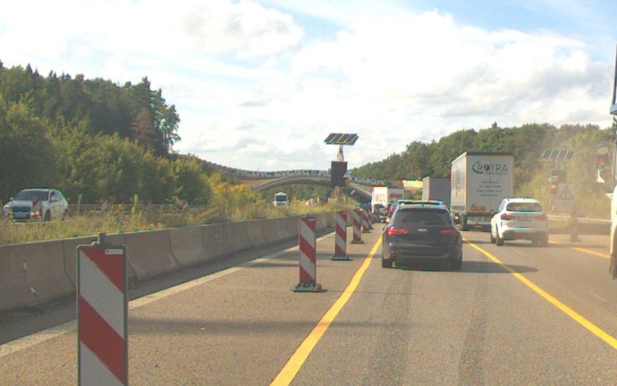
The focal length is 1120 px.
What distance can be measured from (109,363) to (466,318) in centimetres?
862

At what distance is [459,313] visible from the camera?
1540 centimetres

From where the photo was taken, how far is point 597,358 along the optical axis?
1099 cm

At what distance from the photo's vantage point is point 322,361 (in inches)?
416

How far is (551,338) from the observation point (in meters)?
12.5

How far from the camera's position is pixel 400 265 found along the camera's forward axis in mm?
26569

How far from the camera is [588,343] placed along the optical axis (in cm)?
1220

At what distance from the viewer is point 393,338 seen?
12.3 metres

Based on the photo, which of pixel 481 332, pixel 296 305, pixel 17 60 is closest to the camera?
pixel 17 60

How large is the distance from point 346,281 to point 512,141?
38.9 metres

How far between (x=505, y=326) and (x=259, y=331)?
3036 mm

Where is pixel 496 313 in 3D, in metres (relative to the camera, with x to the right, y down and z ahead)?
(2.59, 1.59, 15.39)

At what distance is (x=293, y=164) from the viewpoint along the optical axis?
19.2 m

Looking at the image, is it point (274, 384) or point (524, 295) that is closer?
point (274, 384)

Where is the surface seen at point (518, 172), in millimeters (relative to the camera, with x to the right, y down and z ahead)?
(11004, -1029, 58320)

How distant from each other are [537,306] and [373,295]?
275 cm

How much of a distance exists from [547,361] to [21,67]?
19.9ft

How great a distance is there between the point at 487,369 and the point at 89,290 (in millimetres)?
4731

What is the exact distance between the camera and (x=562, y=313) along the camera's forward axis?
15.5 metres

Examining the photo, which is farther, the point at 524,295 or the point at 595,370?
the point at 524,295

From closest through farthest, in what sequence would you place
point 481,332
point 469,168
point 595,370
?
point 595,370 < point 481,332 < point 469,168

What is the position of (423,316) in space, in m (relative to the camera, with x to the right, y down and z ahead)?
(1.52, 1.57, 14.84)

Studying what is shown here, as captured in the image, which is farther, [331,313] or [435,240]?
[435,240]
